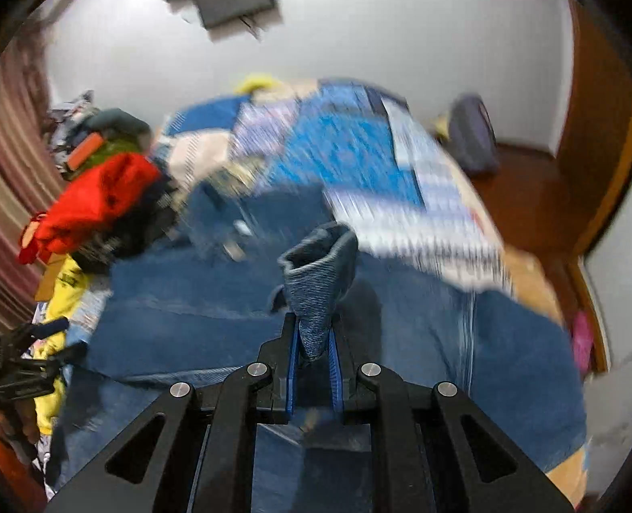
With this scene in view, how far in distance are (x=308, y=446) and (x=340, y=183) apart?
1.167ft

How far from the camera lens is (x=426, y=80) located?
3.317 ft

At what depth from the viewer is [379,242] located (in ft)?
0.95

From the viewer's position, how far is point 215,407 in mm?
61

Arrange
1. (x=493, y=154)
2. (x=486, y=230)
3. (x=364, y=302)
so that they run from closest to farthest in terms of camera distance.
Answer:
(x=364, y=302)
(x=486, y=230)
(x=493, y=154)

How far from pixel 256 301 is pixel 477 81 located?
1613 mm

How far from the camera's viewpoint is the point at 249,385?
0.07 m

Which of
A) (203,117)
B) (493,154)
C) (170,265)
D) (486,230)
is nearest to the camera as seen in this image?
(170,265)

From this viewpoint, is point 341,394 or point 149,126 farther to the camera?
point 149,126

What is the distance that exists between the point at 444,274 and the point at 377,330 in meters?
0.11

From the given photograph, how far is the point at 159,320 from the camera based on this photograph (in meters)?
0.22

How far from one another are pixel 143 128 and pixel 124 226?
4.737 ft

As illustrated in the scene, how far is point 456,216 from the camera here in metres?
0.33

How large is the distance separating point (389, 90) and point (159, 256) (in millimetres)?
1373

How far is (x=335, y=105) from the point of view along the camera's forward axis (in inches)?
19.33

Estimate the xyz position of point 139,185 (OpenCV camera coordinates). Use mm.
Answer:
(-327, -134, 362)

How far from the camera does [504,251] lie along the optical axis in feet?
0.86

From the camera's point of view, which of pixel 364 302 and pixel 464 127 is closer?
pixel 364 302

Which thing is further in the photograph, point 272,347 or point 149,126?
point 149,126

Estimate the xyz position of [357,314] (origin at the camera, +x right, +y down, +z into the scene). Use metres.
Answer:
(0.036, 0.052, 0.213)

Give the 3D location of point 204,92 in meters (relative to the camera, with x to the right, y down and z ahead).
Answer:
(-0.643, -0.971, 1.113)

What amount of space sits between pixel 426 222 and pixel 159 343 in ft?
1.17

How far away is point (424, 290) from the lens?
229 mm
